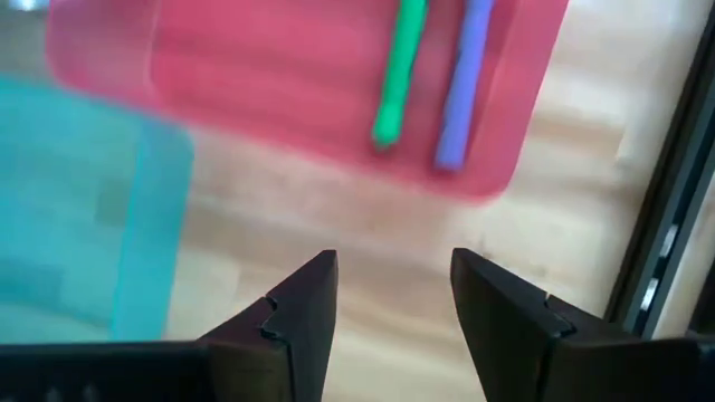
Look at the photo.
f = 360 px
end effector to the purple marker located at (475, 26) axial: 0.143 meters
lateral correction for the green marker located at (408, 49): right by 0.017 meters
the purple marker located at (475, 26) horizontal side vs hand: right
forward gap from the fingertips along the gripper's pointing direction to the green marker located at (408, 49): 0.150 meters
